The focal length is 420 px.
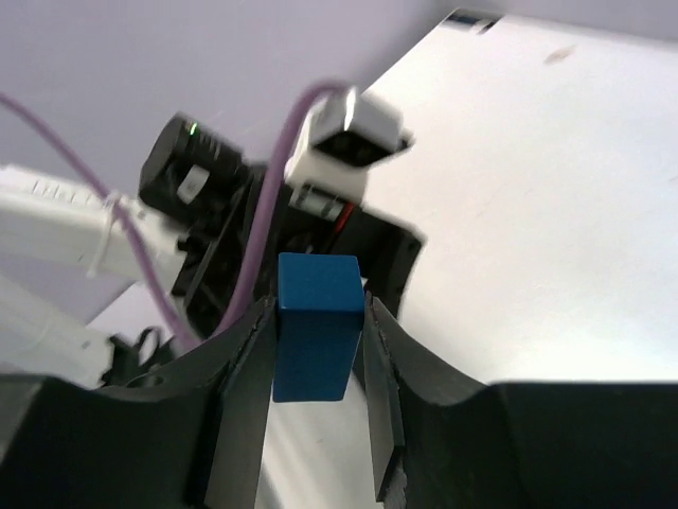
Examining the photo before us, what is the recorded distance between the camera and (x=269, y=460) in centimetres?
46.3

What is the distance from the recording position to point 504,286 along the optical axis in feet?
1.443

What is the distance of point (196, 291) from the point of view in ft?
0.785

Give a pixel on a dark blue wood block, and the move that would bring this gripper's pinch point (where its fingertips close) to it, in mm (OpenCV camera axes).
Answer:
(316,322), offset (-2, 4, -9)

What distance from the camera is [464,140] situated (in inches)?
22.71

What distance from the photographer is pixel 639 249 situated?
39.5 centimetres

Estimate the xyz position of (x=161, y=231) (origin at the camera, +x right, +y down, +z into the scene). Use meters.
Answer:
(-0.138, -0.023, 0.321)

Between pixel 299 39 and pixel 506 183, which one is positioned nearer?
pixel 506 183

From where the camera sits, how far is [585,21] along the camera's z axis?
1.880 ft

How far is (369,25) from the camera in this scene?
0.740 m

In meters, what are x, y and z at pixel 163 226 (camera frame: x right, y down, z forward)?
(-0.138, -0.027, 0.325)

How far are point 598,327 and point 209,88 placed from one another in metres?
0.630

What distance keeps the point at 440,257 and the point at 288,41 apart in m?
0.456

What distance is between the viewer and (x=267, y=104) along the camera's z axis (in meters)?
0.725

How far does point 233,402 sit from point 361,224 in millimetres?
202

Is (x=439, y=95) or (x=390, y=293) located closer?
(x=390, y=293)

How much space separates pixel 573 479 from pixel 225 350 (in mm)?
77

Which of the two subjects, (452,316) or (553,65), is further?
(553,65)
